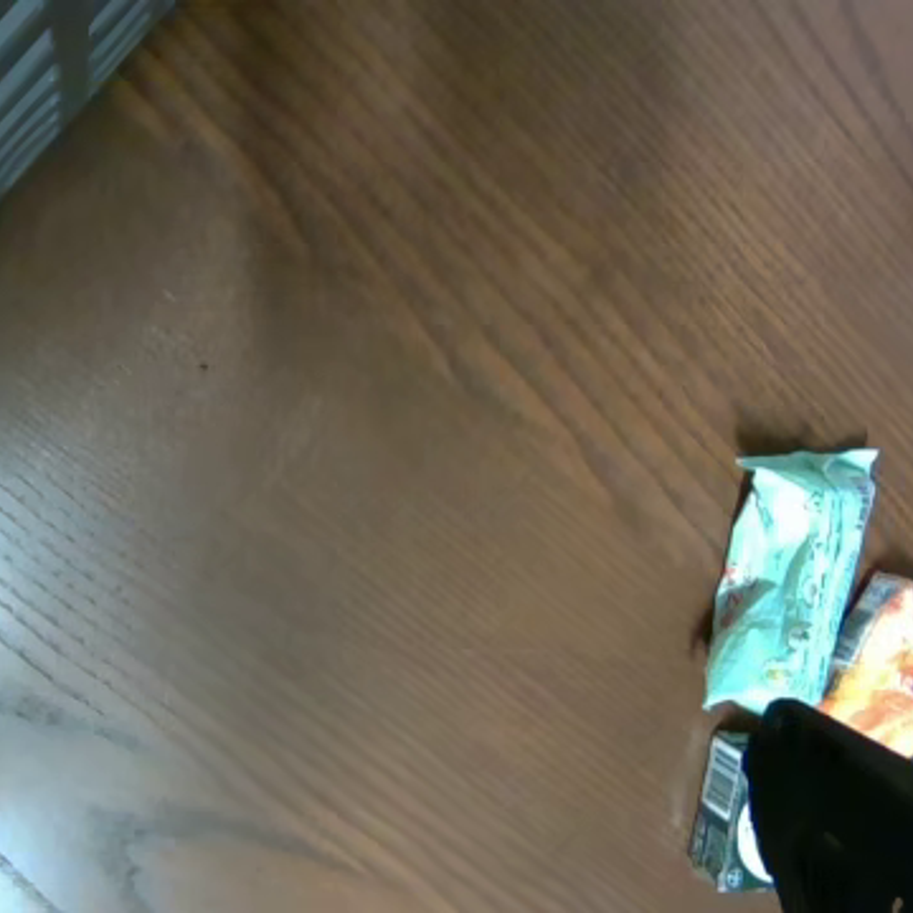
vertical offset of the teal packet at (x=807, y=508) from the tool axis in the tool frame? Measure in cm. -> 9.1 down
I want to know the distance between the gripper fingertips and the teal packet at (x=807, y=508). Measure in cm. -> 30.1
